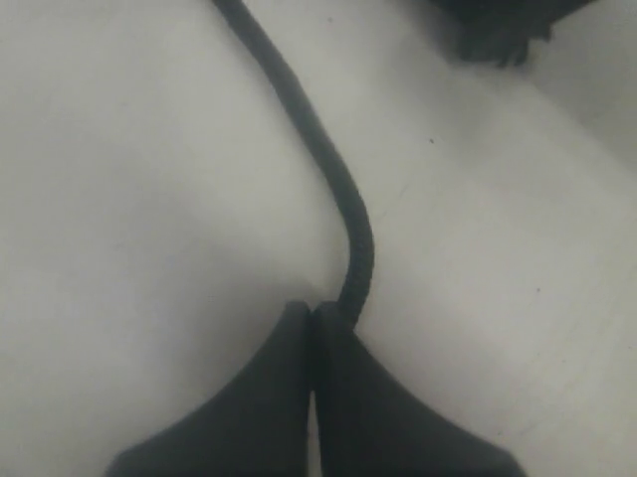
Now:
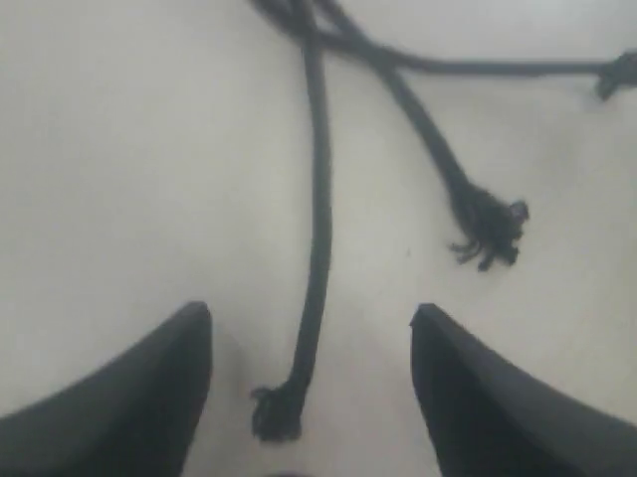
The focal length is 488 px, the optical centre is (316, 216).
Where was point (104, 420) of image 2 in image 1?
on the gripper
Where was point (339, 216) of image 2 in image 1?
[338, 134]
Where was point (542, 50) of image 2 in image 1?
out of view
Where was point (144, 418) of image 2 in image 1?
on the gripper
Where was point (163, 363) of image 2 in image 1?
on the gripper
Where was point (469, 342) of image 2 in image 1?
on the gripper
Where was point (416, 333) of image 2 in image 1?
on the gripper
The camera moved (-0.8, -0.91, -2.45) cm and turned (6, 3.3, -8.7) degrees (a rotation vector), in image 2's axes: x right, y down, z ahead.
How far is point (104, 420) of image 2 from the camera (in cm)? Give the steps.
In image 1: it moves with the camera, so can't triangulate
Estimated depth ≈ 6.6 cm
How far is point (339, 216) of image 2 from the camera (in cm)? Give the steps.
In image 1: (338, 134)
Lens distortion: small
With the camera's turn undone = (338, 134) rotated by (-6, -3.3, 8.7) degrees = (318, 188)
Disparity in y = 188 - 216 = -28 px
Pixels from centre = 188 - 216 = -28 px
Depth = (focal length × move down - pixels from centre × move ahead) / disparity = (488 × (-0.91) - (-28) × (-2.45)) / (-28) = (-444.08 - 68.6) / (-28) = -512.68 / (-28) = 18.3 cm
